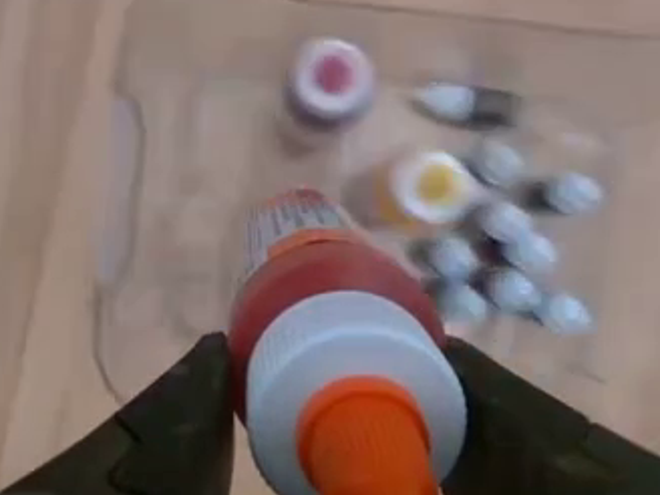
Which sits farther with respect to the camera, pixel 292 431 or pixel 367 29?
pixel 367 29

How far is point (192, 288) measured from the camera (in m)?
0.336

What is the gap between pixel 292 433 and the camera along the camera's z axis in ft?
0.257

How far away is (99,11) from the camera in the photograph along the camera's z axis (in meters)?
0.330

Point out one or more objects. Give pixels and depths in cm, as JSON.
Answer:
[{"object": "white collar", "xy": [288, 355], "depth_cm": 8.0}, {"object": "red bottle", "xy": [326, 318], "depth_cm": 8.4}]

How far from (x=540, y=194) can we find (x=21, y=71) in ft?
0.905

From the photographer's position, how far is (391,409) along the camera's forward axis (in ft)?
0.245

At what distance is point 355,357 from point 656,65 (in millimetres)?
340

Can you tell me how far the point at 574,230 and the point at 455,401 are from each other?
29.4cm

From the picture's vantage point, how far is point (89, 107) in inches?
12.99

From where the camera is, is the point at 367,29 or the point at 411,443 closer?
the point at 411,443

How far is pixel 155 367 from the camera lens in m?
0.335

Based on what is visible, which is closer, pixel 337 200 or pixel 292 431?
pixel 292 431

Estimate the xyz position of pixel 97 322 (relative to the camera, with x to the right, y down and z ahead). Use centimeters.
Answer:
(-12.2, 3.9, 33.2)

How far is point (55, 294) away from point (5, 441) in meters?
0.083

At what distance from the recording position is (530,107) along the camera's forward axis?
0.351 metres

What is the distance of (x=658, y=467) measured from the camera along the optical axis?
66 millimetres

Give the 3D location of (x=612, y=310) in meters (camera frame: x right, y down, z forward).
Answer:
(0.149, 0.034, 0.357)
